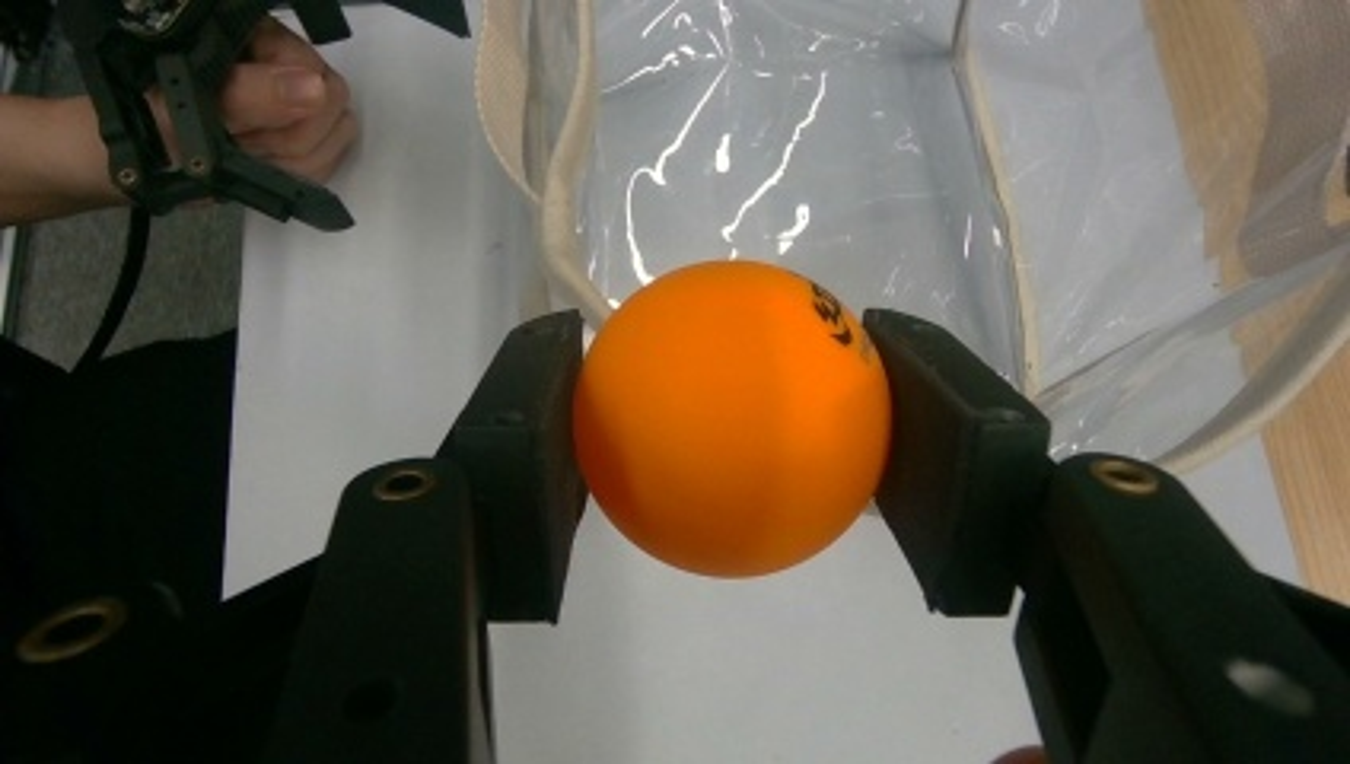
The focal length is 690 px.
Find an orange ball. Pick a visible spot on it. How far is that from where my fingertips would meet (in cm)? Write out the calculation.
Where the fingertips would meet: at (728, 422), depth ≈ 11.2 cm
Orange ball: at (733, 396), depth ≈ 8.3 cm
Forward = object depth - fingertip depth = 8.3 - 11.2 = -2.9 cm
Right of the fingertips ≈ -0.2 cm
Down from the fingertips ≈ -0.5 cm
Straight-line distance = sqrt(forward^2 + right^2 + down^2) = sqrt((-2.9)^2 + (-0.2)^2 + (-0.5)^2) = 2.9 cm
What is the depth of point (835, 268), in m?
0.352
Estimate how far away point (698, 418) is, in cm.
8.3
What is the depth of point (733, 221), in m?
0.361
